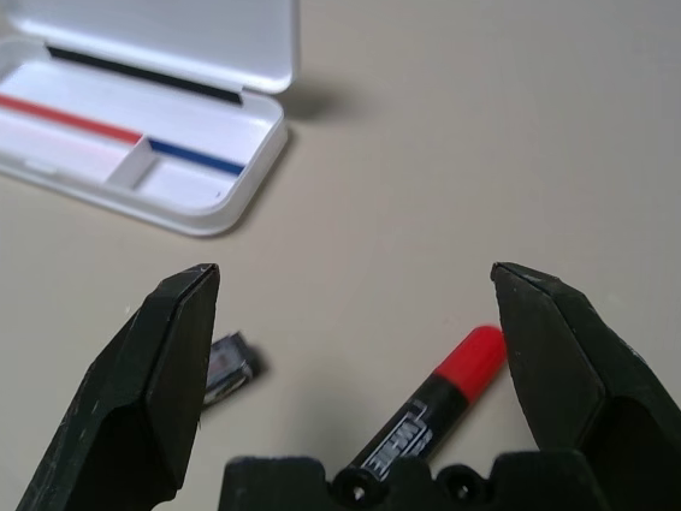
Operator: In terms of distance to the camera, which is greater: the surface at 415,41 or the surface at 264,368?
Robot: the surface at 415,41
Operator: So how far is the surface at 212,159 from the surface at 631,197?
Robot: 204 millimeters
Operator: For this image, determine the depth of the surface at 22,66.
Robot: 285 millimeters
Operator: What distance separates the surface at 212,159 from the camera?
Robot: 236 millimeters
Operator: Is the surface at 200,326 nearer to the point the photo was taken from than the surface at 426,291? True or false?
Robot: true
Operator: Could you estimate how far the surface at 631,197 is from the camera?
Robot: 229 millimeters
